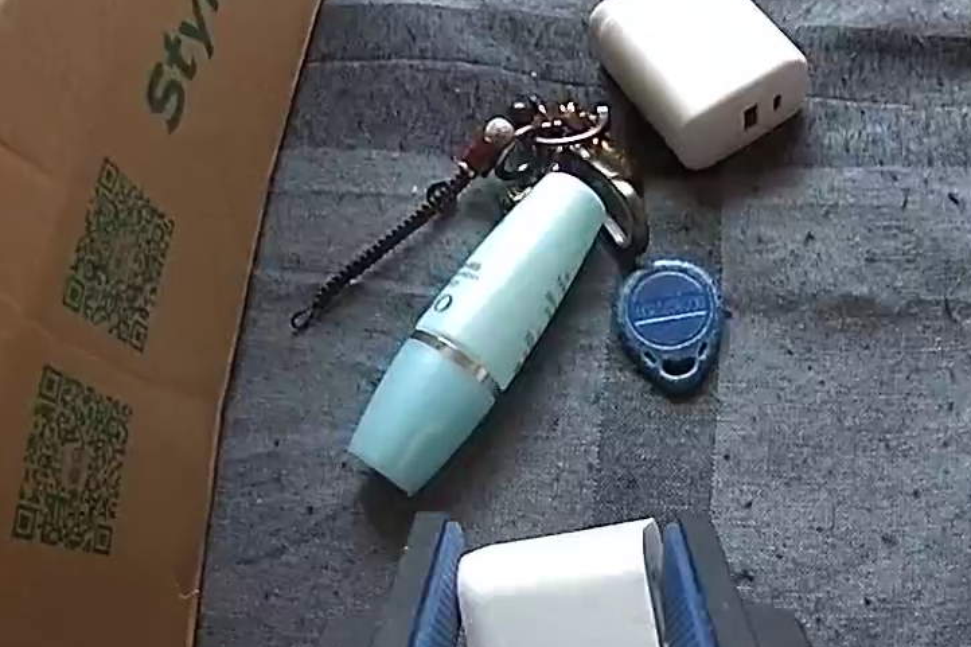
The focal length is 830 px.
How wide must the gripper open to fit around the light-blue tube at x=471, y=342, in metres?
Approximately 0.025 metres.
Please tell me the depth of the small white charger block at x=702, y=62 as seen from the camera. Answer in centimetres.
Maybe 20.8 centimetres.
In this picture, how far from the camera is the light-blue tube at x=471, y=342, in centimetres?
19.0 centimetres, roughly.
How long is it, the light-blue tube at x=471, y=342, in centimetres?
8.7 centimetres end to end.
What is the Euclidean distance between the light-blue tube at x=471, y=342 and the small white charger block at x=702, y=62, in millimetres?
It comes to 94 millimetres.
